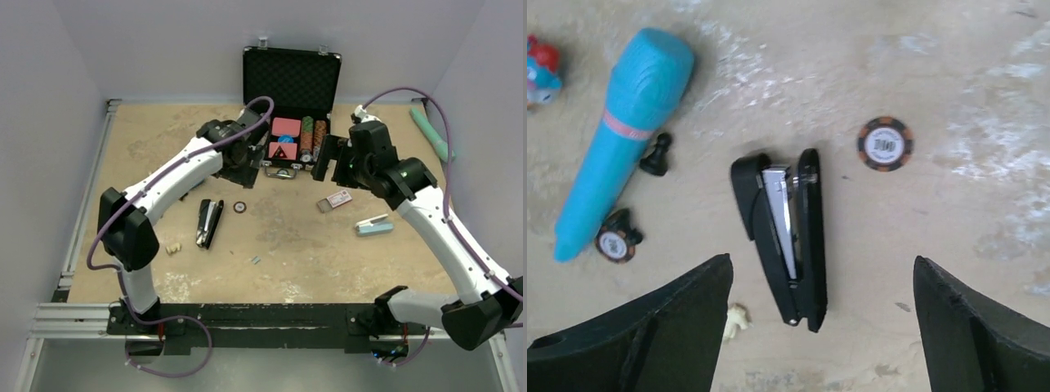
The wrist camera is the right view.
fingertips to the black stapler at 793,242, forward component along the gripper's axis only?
9cm.
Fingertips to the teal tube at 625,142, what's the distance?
21cm.
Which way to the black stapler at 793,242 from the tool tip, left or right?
Left.
